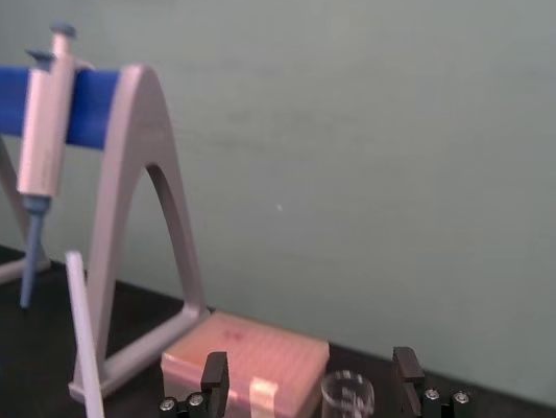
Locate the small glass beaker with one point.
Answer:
[348,402]

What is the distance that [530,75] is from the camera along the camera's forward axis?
21.44 inches

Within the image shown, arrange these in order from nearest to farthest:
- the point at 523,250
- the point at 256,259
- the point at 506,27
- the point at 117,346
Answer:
the point at 117,346
the point at 506,27
the point at 523,250
the point at 256,259

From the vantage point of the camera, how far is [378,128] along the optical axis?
2.115 ft

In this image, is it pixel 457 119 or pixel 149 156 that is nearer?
pixel 149 156

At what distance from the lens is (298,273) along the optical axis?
763 mm

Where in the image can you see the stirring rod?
(86, 357)

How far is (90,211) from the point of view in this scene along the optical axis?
0.95 m

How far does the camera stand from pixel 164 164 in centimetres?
37.0

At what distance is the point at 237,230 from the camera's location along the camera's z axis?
0.80 m

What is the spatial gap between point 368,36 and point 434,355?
0.53m

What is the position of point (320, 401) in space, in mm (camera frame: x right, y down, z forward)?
(37, 167, 351)

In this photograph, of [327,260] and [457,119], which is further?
[327,260]

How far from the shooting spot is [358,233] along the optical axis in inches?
27.45

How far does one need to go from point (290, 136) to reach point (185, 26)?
27.8 cm

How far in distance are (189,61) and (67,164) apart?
15.90 inches

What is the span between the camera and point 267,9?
0.67m

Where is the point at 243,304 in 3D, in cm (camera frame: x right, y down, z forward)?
(-7.0, 19.4, 83.4)

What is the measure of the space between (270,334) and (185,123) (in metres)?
0.54
